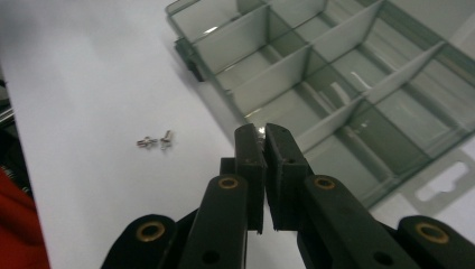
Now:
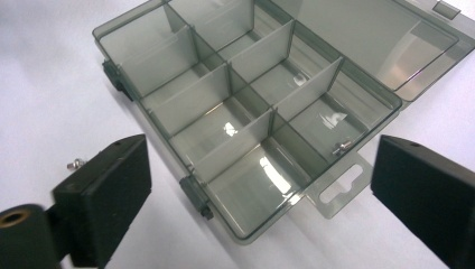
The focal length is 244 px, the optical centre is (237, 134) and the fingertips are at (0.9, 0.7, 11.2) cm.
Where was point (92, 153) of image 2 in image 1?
[159, 132]
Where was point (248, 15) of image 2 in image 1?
out of view
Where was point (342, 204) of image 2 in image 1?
[443, 203]
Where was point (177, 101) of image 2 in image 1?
[255, 83]
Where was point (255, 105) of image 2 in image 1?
[335, 92]
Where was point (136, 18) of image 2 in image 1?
out of view
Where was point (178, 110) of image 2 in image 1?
[252, 92]
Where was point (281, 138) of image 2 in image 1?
[360, 129]
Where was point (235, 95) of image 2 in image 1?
[307, 80]
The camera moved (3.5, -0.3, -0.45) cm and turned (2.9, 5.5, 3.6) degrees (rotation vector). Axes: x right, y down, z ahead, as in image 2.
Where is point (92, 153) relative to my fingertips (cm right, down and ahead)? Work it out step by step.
In image 1: (159, 132)
Lens distortion: small
Without the rotation = (159, 132) rotated by (-2.9, -5.5, -3.6) degrees = (133, 150)
Disparity in x = 133 - 92 = 41 px
Pixels from centre = 133 - 237 = -104 px
Depth = (focal length × move right - pixels from centre × move ahead) / disparity = (244 × 3.5 - (-104) × (-0.45)) / 41 = (854 - 46.8) / 41 = 807.2 / 41 = 19.7 cm
Right of the camera = (x - centre x) × depth / focal length = (92 - 237) × 19.7 / 244 = -11.7 cm
Down from the camera = (y - centre y) × depth / focal length = (153 - 134) × 19.7 / 244 = 1.5 cm
Offset = (right, down, depth) - fingertips = (-11.7, 1.5, 19.7) - (0.9, 0.7, 11.2) = (-12.6, 0.8, 8.5) cm
Would the fingertips close on that exact spot? no
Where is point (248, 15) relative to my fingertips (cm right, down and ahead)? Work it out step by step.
In image 1: out of view, so can't triangulate
Estimated depth ≈ 21.9 cm
Right of the camera = (x - centre x) × depth / focal length = (248 - 237) × 21.9 / 244 = 1.0 cm
Down from the camera = (y - centre y) × depth / focal length = (15 - 134) × 21.9 / 244 = -10.7 cm
Offset = (right, down, depth) - fingertips = (1.0, -10.7, 21.9) - (0.9, 0.7, 11.2) = (0.1, -11.4, 10.7) cm
Would the fingertips close on that exact spot? no
